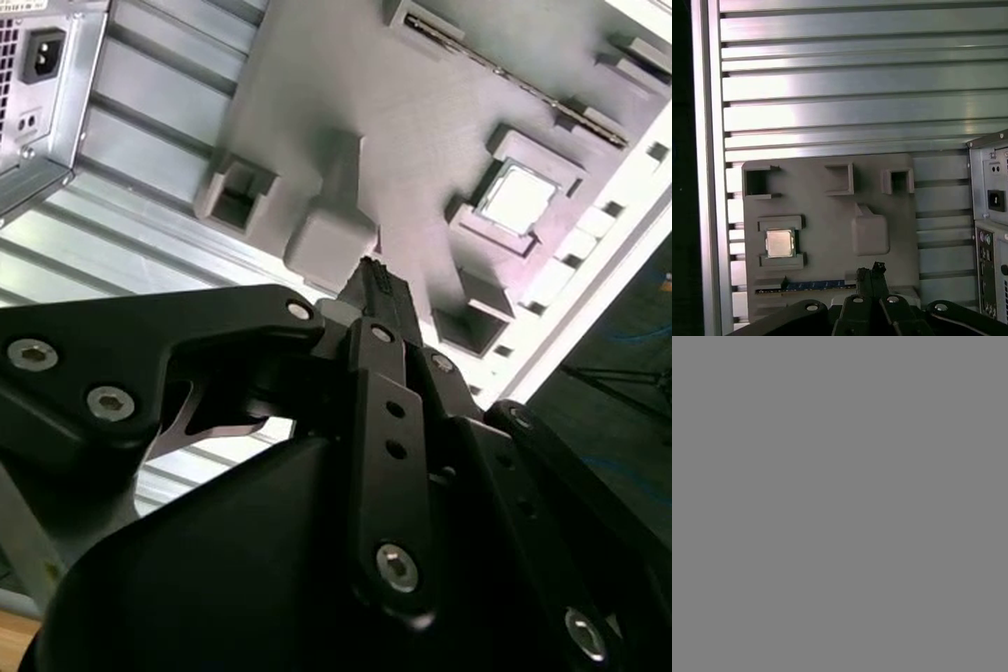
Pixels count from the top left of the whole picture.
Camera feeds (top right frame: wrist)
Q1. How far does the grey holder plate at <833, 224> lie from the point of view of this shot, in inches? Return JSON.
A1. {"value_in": 14.0}

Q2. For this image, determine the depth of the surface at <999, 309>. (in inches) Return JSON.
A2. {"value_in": 11.5}

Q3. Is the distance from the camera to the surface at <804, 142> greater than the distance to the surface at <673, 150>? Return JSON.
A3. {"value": false}

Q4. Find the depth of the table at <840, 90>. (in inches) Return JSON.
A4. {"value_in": 14.6}

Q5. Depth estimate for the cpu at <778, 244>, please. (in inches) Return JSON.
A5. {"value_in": 13.5}

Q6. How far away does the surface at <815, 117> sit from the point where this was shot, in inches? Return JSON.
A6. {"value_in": 14.5}

